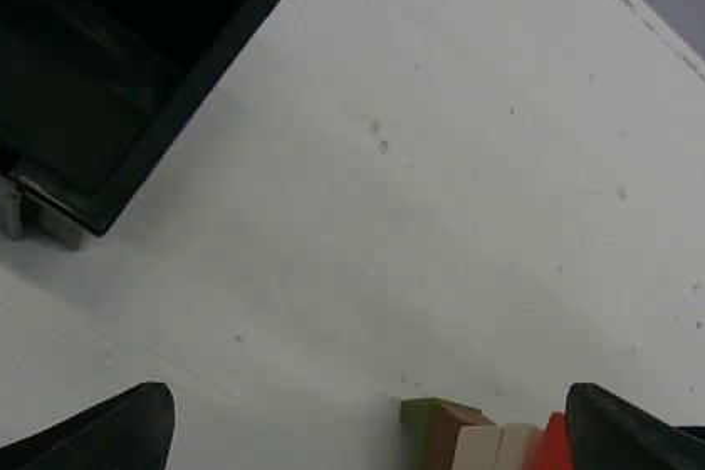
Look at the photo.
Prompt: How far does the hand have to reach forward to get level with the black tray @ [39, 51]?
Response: 7.4 inches

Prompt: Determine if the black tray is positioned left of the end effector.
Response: Yes

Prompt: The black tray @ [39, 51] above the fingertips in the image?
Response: Yes

